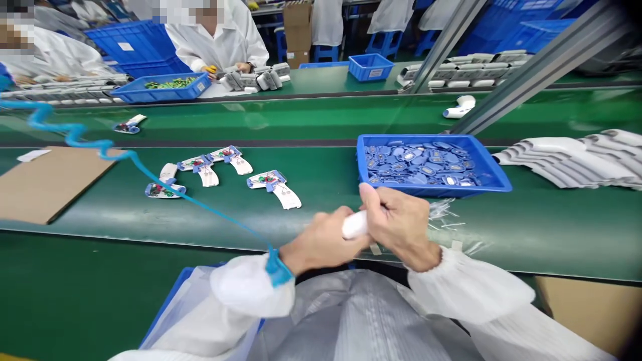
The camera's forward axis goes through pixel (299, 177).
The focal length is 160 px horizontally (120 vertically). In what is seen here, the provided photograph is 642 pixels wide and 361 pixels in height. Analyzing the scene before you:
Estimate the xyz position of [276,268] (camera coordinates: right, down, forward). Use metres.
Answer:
(-0.028, 0.146, 0.189)

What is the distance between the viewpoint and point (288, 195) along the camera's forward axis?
1.178 feet

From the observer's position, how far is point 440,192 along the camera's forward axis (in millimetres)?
321

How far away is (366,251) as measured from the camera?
0.29 m

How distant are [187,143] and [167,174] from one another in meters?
0.79

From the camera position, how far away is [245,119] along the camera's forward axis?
3.850 ft

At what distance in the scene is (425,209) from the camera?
187 millimetres

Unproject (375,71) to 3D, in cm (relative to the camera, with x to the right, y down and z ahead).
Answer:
(30.1, -56.4, 62.2)

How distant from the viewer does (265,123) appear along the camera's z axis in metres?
1.20

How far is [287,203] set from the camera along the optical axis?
1.141 feet

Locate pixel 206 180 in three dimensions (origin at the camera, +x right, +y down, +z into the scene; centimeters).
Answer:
(-24.8, 0.7, 41.4)

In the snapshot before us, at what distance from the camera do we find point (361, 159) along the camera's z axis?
0.34m

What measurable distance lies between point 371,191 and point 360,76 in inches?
29.59

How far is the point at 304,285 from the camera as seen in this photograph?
15.39 inches

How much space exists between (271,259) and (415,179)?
0.32m

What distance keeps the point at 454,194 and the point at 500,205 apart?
0.382 ft
